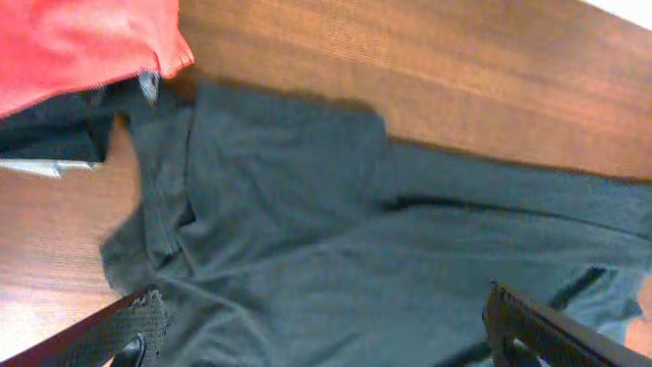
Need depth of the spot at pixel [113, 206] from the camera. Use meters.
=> About 0.301 m.
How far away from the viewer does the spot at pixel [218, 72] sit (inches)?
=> About 12.4 in.
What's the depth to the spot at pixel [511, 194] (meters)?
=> About 0.425 m.
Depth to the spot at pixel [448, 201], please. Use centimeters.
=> About 39.9 cm.
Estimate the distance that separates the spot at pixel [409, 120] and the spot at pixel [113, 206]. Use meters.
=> About 0.311 m.
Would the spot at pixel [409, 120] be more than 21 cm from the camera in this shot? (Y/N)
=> Y.
